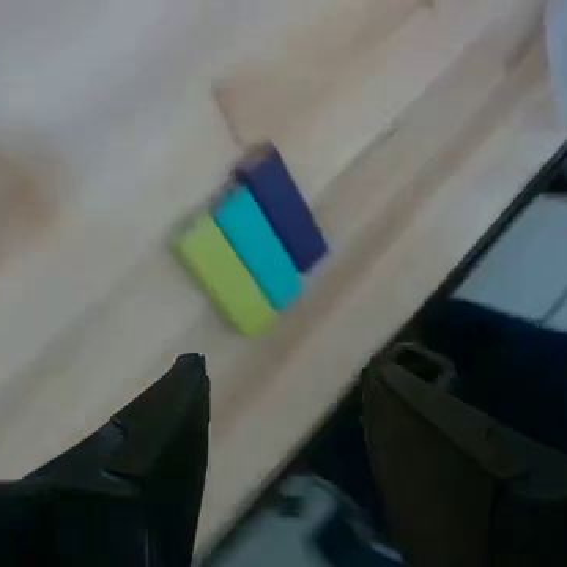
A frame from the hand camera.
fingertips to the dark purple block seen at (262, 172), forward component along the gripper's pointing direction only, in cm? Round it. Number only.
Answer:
17
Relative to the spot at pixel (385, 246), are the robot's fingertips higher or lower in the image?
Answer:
lower
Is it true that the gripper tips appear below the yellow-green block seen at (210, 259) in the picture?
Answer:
yes
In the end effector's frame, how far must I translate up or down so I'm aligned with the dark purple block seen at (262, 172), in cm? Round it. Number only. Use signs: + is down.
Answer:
-2
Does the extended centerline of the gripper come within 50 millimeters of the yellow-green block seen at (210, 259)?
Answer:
yes
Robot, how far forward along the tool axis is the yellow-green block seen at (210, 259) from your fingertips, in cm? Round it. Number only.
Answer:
16
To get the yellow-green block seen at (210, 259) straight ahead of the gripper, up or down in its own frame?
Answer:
down
